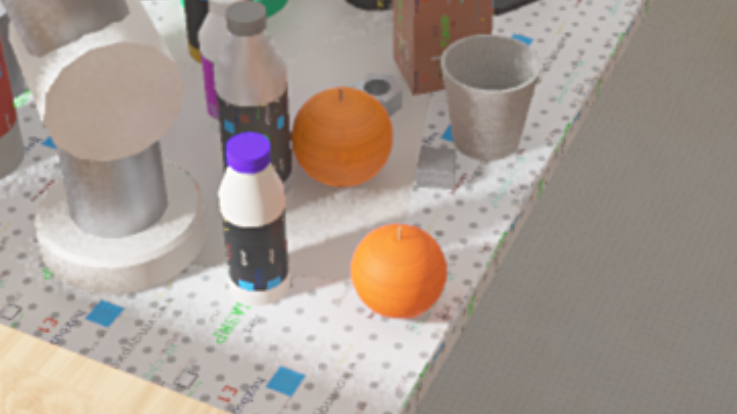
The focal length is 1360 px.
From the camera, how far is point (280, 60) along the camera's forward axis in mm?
1034

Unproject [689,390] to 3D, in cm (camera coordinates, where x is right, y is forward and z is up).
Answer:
(49.0, 208.2, -28.1)

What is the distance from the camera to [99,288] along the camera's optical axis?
1019 millimetres

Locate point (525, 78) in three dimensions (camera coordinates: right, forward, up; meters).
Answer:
(0.132, 1.131, 0.108)

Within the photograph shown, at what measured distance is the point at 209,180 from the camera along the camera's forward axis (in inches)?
44.20

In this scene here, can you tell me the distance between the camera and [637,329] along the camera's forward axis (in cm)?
217.7

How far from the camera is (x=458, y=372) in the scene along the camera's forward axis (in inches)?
83.26

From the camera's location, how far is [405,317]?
0.983 meters

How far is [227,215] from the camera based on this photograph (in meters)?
0.964

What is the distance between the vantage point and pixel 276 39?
1.272 meters

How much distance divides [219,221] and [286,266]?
0.329 ft
